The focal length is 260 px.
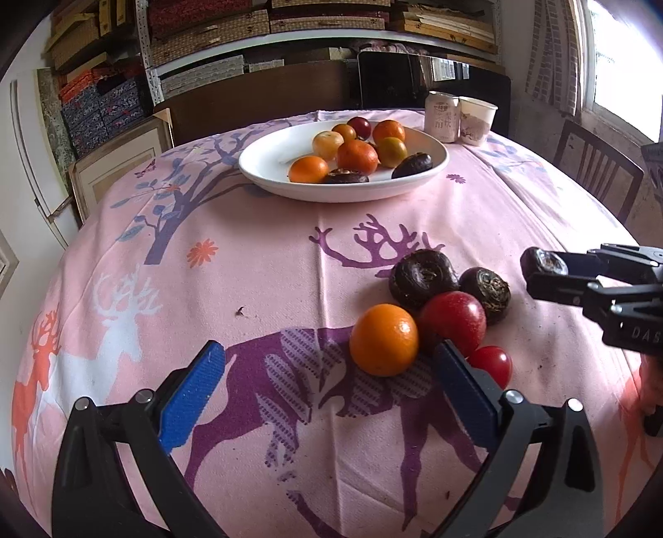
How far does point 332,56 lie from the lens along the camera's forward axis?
2.857 ft

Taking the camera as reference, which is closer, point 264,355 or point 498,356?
point 498,356

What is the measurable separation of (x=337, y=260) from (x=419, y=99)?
2712 mm

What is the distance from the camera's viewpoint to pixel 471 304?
117mm

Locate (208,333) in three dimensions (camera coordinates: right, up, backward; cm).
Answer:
(-8.0, -4.1, -15.4)

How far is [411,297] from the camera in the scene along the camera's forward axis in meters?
0.148

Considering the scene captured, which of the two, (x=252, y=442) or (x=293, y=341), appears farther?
(x=293, y=341)

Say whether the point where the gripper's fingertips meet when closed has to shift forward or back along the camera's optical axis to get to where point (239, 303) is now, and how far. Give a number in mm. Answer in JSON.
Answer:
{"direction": "forward", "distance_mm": 39}

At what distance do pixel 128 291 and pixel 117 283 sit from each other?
2.4 centimetres

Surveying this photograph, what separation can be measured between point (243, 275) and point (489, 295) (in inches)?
6.78

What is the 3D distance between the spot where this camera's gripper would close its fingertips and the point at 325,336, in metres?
0.019

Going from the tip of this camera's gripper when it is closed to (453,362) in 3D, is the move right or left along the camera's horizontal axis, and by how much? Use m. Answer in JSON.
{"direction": "right", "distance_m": 0.050}

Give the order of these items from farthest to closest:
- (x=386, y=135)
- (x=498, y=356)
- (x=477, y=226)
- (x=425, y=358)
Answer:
(x=386, y=135), (x=477, y=226), (x=425, y=358), (x=498, y=356)

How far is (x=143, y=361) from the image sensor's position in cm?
13.8

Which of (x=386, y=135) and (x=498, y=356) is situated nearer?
(x=498, y=356)

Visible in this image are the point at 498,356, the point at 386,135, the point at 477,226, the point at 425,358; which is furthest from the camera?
the point at 386,135

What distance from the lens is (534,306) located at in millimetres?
146

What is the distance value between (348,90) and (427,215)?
1.060 metres

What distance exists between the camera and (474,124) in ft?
1.109

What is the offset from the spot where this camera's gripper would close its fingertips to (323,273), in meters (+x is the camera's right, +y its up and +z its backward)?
(-0.003, 0.034, -0.052)

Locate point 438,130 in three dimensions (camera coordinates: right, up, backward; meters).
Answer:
(0.192, 0.248, -0.363)

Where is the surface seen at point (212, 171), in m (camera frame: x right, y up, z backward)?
(-0.173, 0.152, -0.335)

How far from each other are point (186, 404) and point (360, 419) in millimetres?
84

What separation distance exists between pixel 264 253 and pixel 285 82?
1.064 meters

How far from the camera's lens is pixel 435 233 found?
207 millimetres

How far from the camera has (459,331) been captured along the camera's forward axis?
112 millimetres

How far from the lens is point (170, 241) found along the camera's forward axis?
0.228 m
